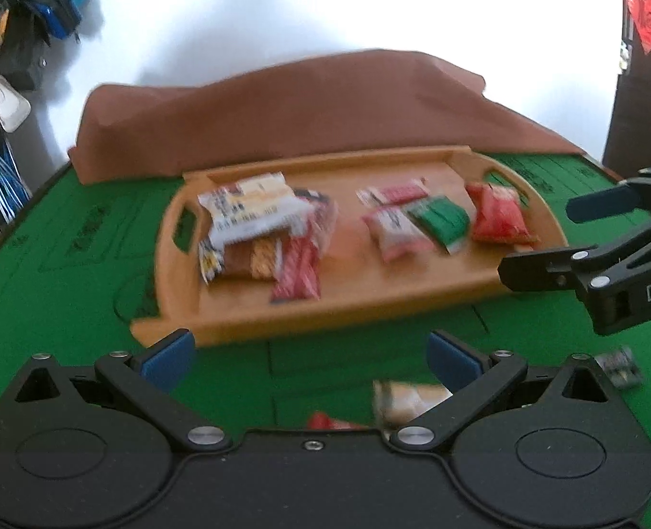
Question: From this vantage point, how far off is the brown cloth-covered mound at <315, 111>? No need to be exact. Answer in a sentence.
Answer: Along the camera's viewing axis, the brown cloth-covered mound at <315, 111> is 48 cm out.

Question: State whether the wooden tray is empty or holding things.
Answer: holding several packets

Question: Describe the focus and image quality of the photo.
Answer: The photo is soft and slightly blurry, with a bright, washed-out background.

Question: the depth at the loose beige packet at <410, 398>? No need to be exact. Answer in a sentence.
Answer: The z-distance from the camera to the loose beige packet at <410, 398> is 19 cm.

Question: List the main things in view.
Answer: wooden tray, snack packets, brown cloth, green mat, black gripper

